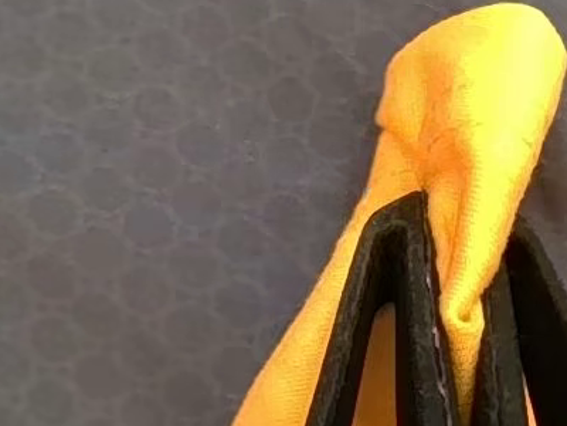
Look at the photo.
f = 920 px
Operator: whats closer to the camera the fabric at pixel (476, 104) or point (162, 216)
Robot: the fabric at pixel (476, 104)
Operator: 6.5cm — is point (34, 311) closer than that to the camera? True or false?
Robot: false
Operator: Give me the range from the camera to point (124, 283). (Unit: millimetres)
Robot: 136mm
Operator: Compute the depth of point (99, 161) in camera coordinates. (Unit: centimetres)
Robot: 13.9cm
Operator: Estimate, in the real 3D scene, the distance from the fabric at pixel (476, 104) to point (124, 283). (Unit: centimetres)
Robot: 5.7cm
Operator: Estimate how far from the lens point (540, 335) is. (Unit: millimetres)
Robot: 103mm
